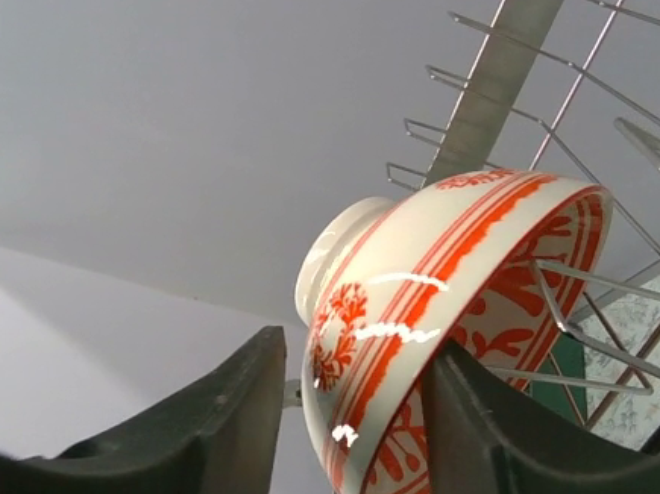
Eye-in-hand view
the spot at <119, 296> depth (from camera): 1003 millimetres.
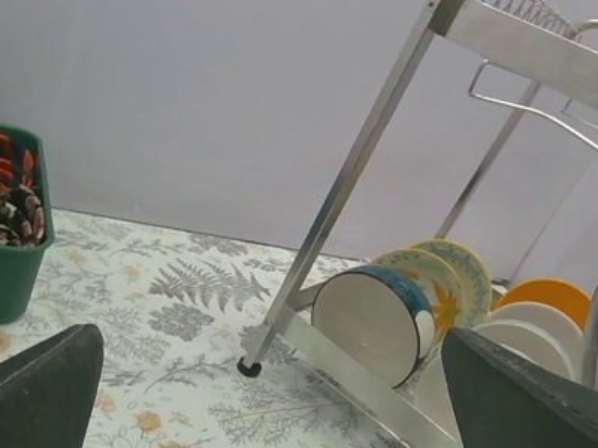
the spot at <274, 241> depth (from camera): 842 millimetres.
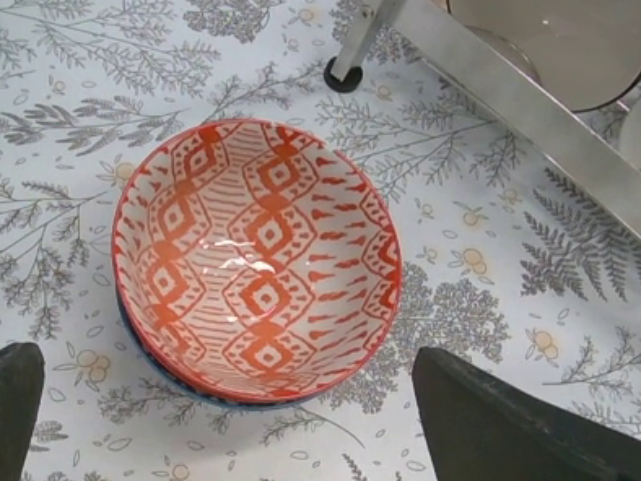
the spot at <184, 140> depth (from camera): 257 millimetres.
